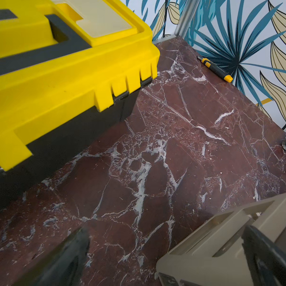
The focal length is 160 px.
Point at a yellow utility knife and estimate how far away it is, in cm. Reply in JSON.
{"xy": [215, 69], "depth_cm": 60.6}
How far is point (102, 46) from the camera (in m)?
0.177
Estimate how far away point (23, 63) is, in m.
0.134
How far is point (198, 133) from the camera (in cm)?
43.2
